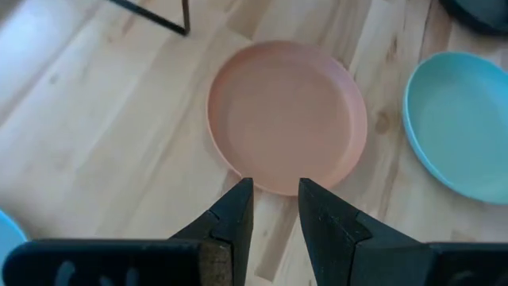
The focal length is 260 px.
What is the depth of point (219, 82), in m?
0.29
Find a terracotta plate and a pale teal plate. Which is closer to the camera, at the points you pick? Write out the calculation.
Terracotta plate: at (288, 114), depth: about 31.1 cm
Pale teal plate: at (456, 98), depth: about 36.0 cm
Compare the depths: 31.1 < 36.0
Answer: terracotta plate
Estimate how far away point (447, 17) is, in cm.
40.6
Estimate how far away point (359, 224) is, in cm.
6.7
